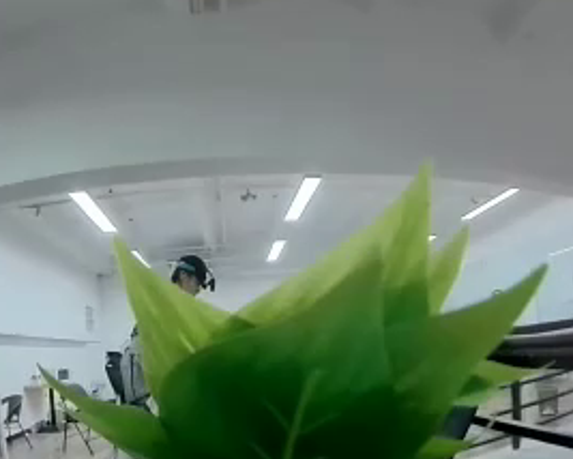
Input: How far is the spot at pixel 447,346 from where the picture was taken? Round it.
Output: 7 cm.
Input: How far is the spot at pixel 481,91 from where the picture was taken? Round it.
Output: 254 cm.
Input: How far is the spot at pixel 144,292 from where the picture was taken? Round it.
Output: 9 cm.
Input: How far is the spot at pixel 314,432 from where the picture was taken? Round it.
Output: 6 cm.
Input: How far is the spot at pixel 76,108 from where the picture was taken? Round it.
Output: 185 cm.
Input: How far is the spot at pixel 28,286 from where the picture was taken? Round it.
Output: 381 cm.
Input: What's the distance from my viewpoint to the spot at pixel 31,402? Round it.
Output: 329 cm.
